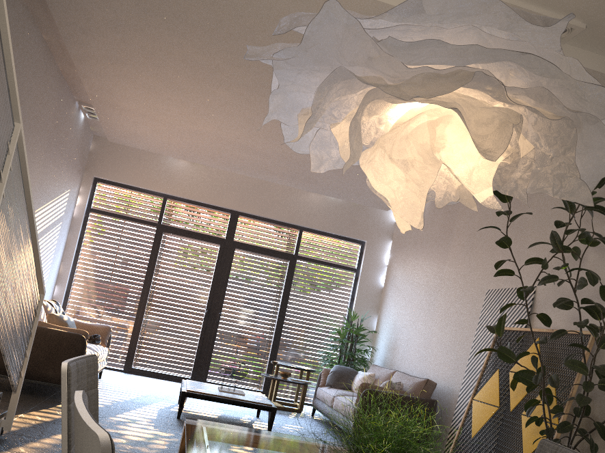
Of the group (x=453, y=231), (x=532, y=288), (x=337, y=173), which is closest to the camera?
(x=532, y=288)

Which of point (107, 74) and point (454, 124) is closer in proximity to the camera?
point (454, 124)

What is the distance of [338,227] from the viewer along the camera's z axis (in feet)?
33.7

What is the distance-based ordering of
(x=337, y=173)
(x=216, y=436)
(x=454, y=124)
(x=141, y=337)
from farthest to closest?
(x=141, y=337) > (x=337, y=173) > (x=216, y=436) > (x=454, y=124)

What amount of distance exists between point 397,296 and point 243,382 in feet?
9.45

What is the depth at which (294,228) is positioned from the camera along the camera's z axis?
10249 millimetres

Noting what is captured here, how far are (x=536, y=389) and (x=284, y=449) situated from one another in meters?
3.60

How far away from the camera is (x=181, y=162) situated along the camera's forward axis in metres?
9.93

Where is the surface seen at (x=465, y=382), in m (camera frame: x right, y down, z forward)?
(1.75, 1.68, 6.38)

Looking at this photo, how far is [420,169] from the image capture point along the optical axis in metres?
1.53

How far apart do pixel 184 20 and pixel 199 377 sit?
615cm

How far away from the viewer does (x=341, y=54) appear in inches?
56.8

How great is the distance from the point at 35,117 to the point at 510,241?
5.02 metres

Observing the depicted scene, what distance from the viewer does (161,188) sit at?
9813 millimetres

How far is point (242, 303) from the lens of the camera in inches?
393

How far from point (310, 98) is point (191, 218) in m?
8.37

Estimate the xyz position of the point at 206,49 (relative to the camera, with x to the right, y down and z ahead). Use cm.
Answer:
(-85, -156, 551)

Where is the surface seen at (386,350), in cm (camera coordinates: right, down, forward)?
(132, 194, 937)

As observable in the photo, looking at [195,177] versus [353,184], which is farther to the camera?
[195,177]

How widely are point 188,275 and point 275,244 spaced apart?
1525 mm

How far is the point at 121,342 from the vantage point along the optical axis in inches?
375

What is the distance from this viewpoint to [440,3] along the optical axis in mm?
1294

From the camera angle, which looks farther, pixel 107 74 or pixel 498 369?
pixel 107 74
